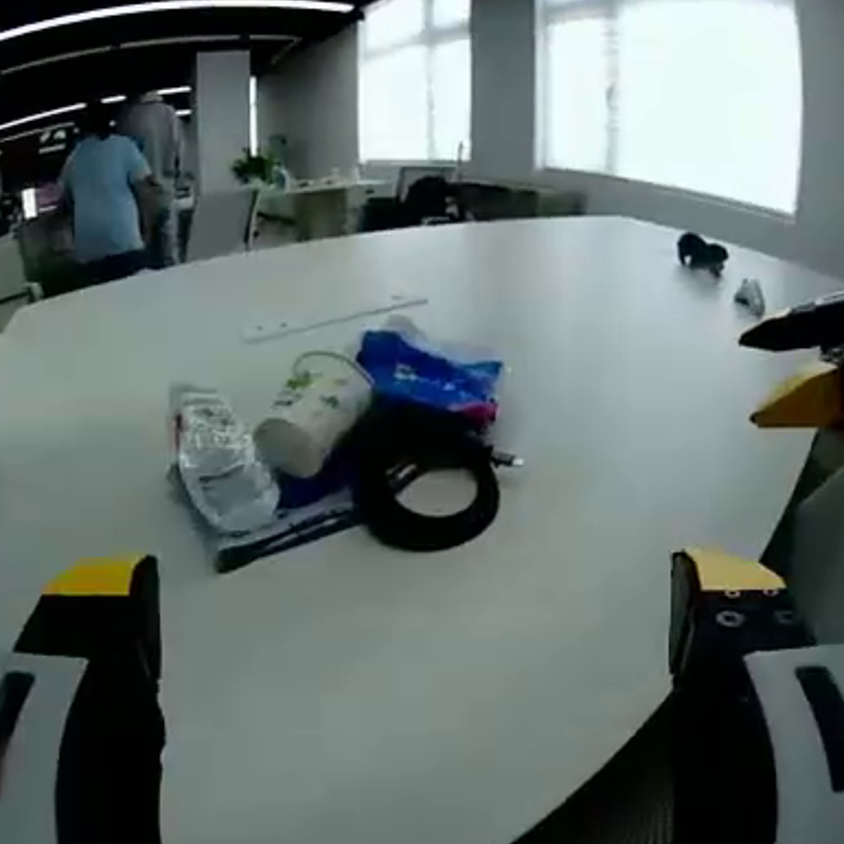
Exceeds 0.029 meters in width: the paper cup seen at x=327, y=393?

yes

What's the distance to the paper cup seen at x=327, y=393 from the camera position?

32.8 centimeters

